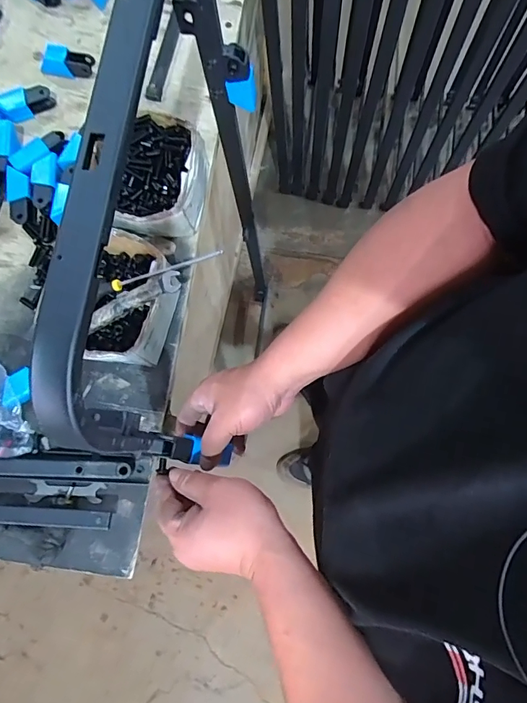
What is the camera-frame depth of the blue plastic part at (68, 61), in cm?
69.6
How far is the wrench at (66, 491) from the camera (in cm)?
55.9
